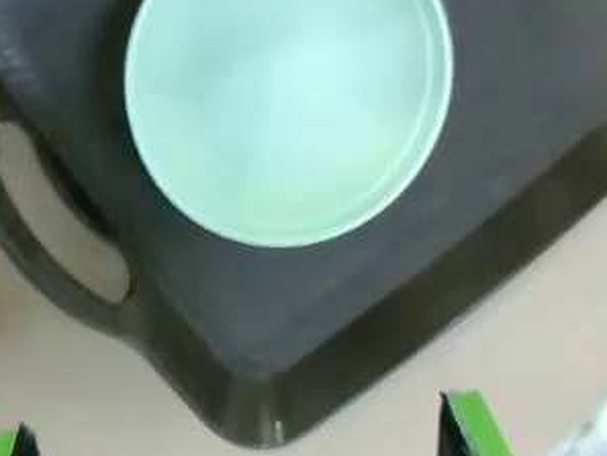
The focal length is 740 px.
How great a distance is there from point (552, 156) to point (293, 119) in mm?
167

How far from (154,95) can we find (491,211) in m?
0.189

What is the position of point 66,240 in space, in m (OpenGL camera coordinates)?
(-0.093, -0.006, -0.282)

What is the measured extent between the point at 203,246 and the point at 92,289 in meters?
0.049

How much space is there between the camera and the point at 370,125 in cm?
28.6

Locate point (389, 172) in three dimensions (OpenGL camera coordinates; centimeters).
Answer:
(3.4, 2.1, -29.0)

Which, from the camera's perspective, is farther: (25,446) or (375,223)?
(375,223)

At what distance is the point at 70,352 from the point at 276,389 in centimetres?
9.6

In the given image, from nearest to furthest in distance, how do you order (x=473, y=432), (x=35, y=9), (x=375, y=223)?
(x=473, y=432)
(x=35, y=9)
(x=375, y=223)

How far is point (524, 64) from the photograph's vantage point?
1.163 ft

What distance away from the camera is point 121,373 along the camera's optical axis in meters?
0.318

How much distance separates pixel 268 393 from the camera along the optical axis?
13.25 inches

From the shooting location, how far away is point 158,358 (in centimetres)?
31.6

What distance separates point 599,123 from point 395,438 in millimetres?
207

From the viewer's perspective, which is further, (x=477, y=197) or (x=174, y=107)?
(x=477, y=197)

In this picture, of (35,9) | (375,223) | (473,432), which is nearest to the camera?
(473,432)

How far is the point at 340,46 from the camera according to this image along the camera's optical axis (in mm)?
274

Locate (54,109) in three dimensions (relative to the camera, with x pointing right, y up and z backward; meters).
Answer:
(-0.093, 0.044, -0.263)

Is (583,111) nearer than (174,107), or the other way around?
(174,107)

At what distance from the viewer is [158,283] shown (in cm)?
30.4

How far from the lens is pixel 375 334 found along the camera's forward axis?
1.145 ft

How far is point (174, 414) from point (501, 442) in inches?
9.63

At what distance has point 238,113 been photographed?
0.269 meters
